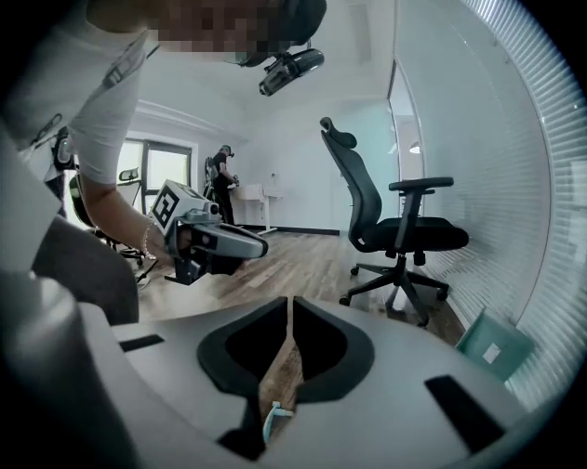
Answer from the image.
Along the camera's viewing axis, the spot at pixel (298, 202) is 2.55 metres out.
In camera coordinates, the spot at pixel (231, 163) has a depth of 2.79 metres.
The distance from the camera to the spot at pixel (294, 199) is 2.56 metres.
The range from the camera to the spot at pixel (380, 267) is 0.84 metres.
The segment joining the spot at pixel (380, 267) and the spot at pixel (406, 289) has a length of 0.26 metres.
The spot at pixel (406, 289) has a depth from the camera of 0.58 metres.
